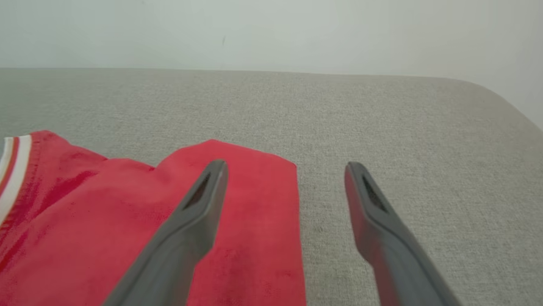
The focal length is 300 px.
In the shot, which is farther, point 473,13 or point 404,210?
point 473,13

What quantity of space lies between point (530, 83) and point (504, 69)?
0.257 feet

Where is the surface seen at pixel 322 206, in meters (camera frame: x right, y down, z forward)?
(0.039, 0.040, 0.231)

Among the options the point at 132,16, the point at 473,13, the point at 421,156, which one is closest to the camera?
the point at 421,156

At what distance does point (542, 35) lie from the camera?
53.3 cm

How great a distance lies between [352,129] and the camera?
310mm

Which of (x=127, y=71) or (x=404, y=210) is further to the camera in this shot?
(x=127, y=71)

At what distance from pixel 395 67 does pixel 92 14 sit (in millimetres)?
640

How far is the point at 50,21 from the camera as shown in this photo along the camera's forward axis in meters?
0.625

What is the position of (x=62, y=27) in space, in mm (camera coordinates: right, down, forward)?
(-446, -267, 632)

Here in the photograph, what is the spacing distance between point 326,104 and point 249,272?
228 mm

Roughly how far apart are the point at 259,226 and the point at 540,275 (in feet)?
0.623

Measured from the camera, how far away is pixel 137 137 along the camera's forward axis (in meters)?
0.300

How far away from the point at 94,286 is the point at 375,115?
0.290m

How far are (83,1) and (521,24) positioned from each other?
0.871 m

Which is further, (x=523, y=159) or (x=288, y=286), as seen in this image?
(x=523, y=159)

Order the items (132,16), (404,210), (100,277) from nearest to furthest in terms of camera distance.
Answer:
(100,277), (404,210), (132,16)

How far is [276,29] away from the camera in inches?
23.10

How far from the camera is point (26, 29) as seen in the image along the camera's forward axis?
643mm

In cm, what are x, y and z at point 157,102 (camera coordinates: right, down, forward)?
(-13.3, -5.9, 35.6)

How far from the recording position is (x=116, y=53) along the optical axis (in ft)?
2.157

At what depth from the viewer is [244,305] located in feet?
0.547

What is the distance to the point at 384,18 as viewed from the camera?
54.9cm
